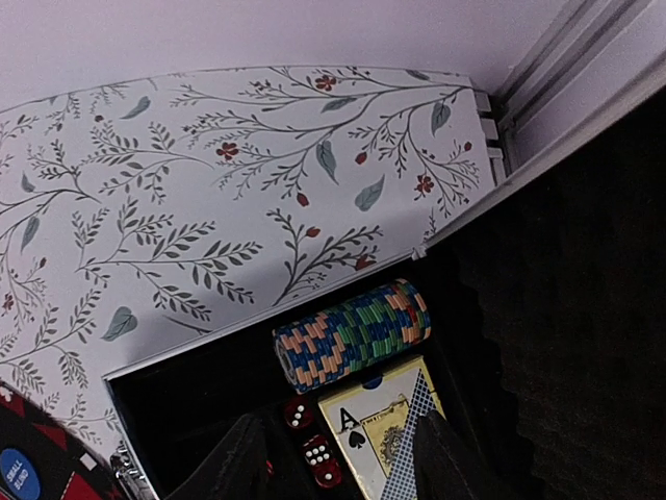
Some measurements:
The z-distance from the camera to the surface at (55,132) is 23.0 centimeters.
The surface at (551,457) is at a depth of 14.9 centimeters.
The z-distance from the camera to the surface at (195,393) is 19.5 centimeters.
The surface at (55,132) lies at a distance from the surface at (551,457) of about 43.0 centimeters.
